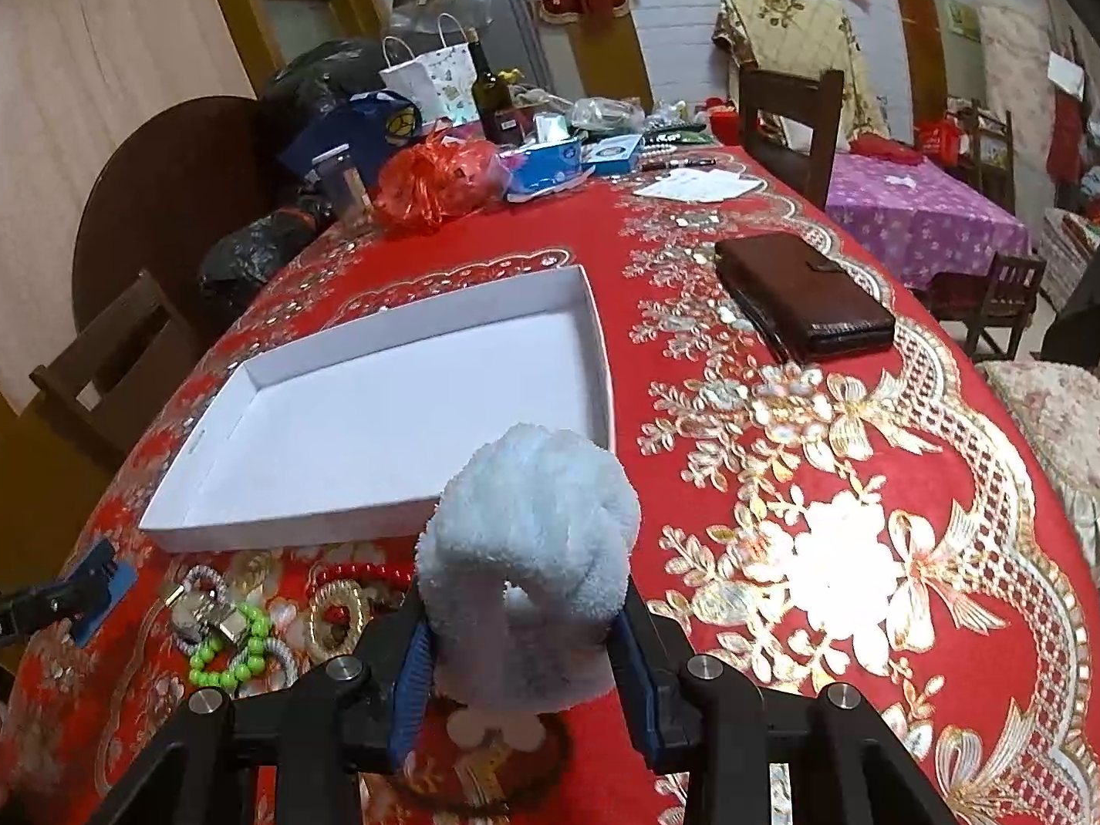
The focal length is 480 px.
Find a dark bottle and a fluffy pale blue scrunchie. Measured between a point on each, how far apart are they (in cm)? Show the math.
Dark bottle: pixel (490, 91), depth ≈ 73.6 cm
Fluffy pale blue scrunchie: pixel (528, 540), depth ≈ 8.4 cm
Gap across the image ≈ 73.8 cm
Depth gap = 73.6 − 8.4 = 65.2 cm
Distance = √(gap across the image² + depth gap²) = √(73.8² + 65.2²) = 98.5 cm
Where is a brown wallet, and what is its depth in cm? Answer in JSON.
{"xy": [807, 307], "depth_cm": 25.5}
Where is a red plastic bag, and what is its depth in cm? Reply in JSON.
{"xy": [433, 182], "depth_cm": 62.2}
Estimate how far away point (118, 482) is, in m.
0.418
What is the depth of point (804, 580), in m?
0.165
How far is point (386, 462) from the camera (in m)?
0.287
